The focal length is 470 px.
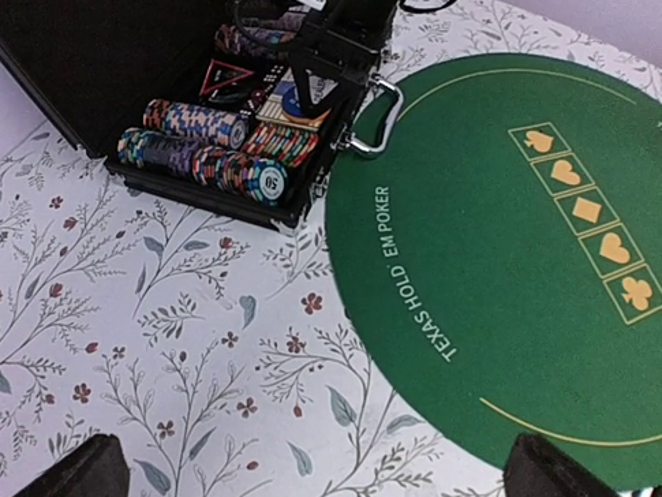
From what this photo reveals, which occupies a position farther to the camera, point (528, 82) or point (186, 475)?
point (528, 82)

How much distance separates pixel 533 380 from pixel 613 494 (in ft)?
0.876

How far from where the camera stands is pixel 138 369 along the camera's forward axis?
329mm

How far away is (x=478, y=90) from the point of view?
47.5 centimetres

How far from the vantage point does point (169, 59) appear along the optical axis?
1.521 ft

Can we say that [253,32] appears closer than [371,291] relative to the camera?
No

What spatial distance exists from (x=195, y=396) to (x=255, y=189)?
17.2 cm

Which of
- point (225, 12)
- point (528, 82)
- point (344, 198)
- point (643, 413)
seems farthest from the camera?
point (225, 12)

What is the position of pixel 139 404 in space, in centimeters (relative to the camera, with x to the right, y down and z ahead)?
(-14.1, 11.8, 31.4)

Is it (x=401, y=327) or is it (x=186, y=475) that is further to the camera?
(x=401, y=327)

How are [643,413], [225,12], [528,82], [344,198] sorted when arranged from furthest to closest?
[225,12] > [528,82] > [344,198] > [643,413]

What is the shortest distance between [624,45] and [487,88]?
0.324 metres

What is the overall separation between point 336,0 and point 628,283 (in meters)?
0.334

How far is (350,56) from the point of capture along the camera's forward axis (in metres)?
0.338

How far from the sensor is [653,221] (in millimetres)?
373

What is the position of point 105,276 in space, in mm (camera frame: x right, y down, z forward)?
(-196, 26, 374)

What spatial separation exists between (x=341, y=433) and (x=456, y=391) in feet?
0.278

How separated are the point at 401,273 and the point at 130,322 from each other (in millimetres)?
222

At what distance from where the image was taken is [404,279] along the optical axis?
0.358m

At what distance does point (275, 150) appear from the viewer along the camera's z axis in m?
0.397

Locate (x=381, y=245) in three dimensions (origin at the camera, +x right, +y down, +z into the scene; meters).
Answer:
(0.041, -0.003, 0.376)

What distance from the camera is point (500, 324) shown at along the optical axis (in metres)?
0.334

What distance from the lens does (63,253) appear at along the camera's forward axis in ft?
1.278
